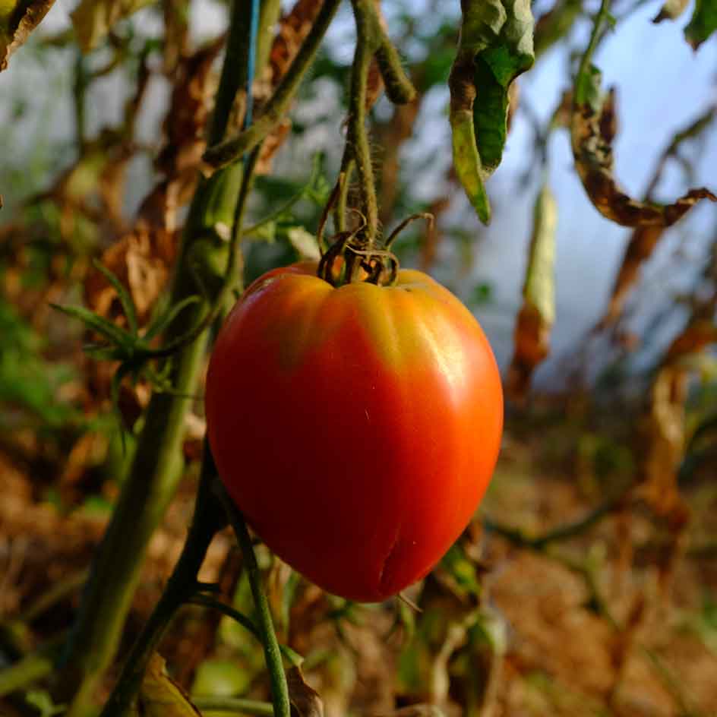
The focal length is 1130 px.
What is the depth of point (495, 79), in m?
0.262
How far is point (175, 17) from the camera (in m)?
0.522
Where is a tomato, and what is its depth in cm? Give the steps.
Position in the image: (354, 424)
Endpoints: (313, 265), (397, 591)
Apparent size = √((397 − 313)² + (591 − 265)²) = 337 px
True size ≈ 8.3 cm
Distance = focal length × true size ÷ apparent size = 1130 × 8.3 ÷ 337 = 27.8 cm
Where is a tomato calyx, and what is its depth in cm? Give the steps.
Position in the image: (359, 251)
Endpoints: (321, 256), (432, 225)
Apparent size = √((432 − 321)² + (256 − 225)²) = 115 px
True size ≈ 3.0 cm
Distance = focal length × true size ÷ apparent size = 1130 × 3.0 ÷ 115 = 29.5 cm
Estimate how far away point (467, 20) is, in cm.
26.0
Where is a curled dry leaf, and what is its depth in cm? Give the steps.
Position in the image: (536, 298)
Endpoints: (519, 400), (547, 184)
Apparent size = √((547 − 519)² + (400 − 184)²) = 218 px
True size ≈ 7.7 cm
Distance = focal length × true size ÷ apparent size = 1130 × 7.7 ÷ 218 = 39.9 cm
